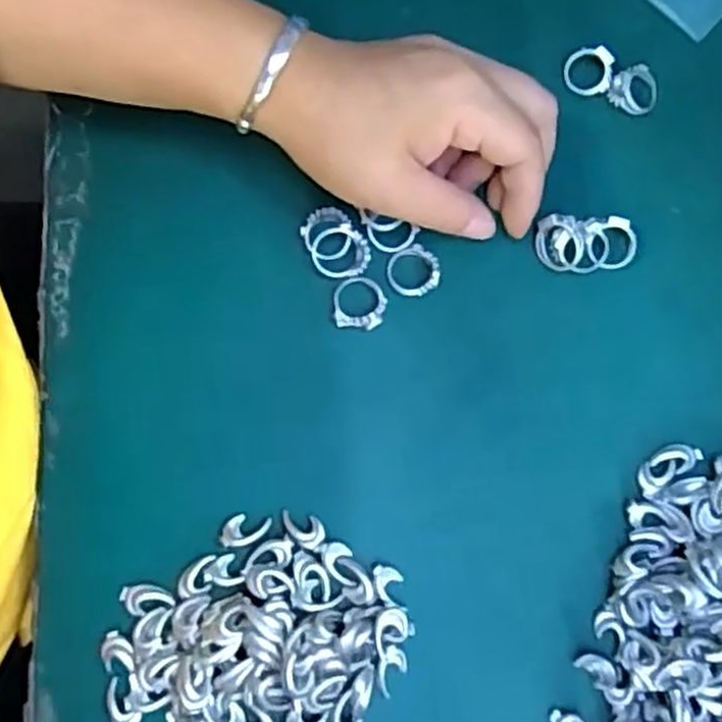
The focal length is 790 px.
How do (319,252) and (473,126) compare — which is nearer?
(473,126)

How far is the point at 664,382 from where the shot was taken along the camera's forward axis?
33.8 centimetres

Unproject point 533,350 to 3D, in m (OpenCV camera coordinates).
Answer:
(0.074, -0.005, 0.337)

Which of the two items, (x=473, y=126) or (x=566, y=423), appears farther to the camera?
(x=566, y=423)

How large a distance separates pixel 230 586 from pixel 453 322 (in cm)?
14.0

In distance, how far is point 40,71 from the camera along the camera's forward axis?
0.30 m

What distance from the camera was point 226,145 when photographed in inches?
13.48

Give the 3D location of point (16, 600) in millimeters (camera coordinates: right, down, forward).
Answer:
(-142, 98, 333)

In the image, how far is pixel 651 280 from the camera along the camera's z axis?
342 millimetres

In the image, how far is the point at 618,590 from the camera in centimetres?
31.8

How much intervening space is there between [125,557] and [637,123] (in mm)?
288

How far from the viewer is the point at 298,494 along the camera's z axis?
0.33 metres

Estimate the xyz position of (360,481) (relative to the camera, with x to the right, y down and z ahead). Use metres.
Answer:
(0.000, 0.049, 0.327)

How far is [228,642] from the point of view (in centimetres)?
30.4

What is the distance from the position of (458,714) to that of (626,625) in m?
0.07

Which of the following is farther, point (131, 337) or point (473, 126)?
point (131, 337)

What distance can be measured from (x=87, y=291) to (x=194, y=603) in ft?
0.45

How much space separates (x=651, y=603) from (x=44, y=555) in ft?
0.79

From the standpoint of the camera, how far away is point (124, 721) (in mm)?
306

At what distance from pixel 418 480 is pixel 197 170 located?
16.5 centimetres

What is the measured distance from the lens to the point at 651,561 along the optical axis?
1.055 ft
